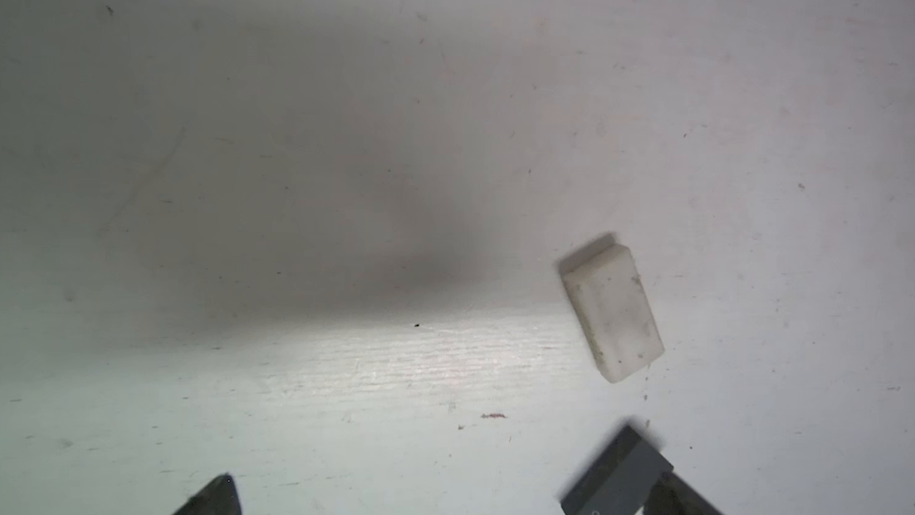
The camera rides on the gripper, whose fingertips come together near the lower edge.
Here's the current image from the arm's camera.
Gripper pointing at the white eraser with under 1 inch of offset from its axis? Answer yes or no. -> no
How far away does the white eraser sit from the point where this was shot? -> 5.9 inches
